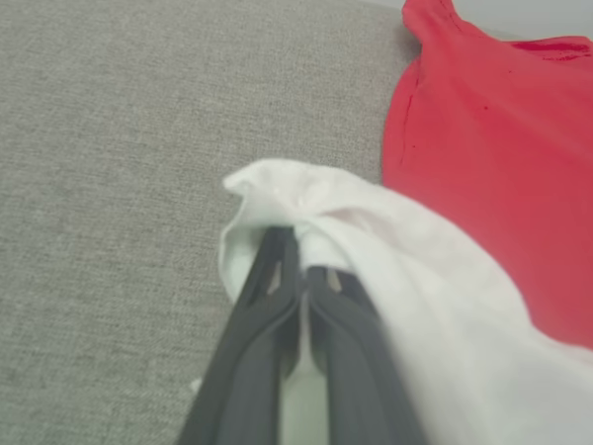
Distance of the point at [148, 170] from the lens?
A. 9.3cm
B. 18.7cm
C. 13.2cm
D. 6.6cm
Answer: B
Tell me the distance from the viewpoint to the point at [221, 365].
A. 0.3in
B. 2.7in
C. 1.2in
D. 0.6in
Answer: B
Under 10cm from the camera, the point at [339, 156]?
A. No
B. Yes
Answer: A
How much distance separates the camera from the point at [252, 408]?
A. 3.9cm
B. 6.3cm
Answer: B
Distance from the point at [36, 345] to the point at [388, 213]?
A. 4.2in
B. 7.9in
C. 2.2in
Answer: A
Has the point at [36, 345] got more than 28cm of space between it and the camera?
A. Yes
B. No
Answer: B
